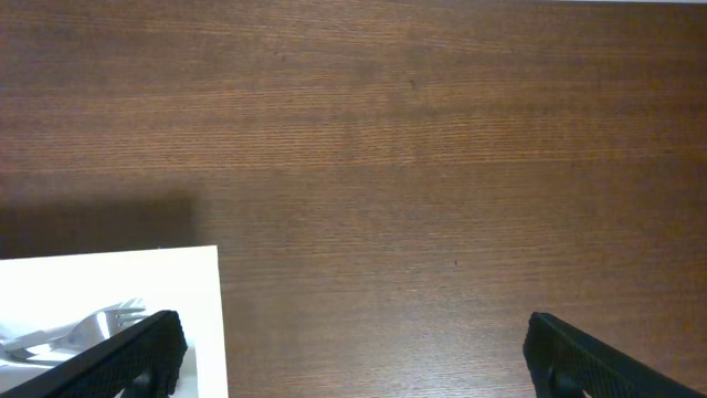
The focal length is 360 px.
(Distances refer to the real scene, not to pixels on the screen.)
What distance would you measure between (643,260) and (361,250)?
258 mm

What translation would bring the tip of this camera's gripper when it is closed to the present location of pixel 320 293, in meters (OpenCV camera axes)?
(-0.024, 0.043, 0.197)

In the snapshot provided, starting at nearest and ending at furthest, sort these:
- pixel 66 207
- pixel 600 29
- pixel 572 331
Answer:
pixel 572 331 < pixel 66 207 < pixel 600 29

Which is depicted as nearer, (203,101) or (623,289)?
(203,101)

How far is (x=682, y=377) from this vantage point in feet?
1.041

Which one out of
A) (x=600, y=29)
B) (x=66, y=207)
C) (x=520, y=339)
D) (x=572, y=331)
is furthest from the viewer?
(x=600, y=29)

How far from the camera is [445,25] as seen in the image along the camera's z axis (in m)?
0.317

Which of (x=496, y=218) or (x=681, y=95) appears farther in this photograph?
(x=681, y=95)

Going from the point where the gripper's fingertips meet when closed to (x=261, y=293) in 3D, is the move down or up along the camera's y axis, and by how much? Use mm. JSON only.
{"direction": "down", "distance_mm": 42}

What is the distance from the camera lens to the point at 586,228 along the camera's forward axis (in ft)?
1.044

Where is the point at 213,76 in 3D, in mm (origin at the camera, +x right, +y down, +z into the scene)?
(-113, -100, 295)

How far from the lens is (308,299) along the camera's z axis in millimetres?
291

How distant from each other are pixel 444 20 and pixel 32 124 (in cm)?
35.1

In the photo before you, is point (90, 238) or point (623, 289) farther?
point (623, 289)

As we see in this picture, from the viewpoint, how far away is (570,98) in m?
0.325

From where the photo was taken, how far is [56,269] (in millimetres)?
229

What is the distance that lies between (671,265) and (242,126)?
0.401 metres

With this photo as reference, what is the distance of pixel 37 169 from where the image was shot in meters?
0.277

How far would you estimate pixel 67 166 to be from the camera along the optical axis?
0.917ft

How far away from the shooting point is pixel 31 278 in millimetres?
227

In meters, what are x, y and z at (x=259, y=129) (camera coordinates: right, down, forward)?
(-0.075, -0.056, 0.296)

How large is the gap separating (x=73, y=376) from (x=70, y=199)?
27.8cm

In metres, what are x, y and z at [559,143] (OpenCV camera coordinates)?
(0.188, -0.049, 0.321)

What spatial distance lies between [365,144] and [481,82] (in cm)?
11.9

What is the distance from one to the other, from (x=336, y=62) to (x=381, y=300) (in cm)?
20.4

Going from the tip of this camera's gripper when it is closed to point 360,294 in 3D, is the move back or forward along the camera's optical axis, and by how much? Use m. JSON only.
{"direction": "forward", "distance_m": 0.200}

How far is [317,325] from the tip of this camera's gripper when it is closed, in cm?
20.9
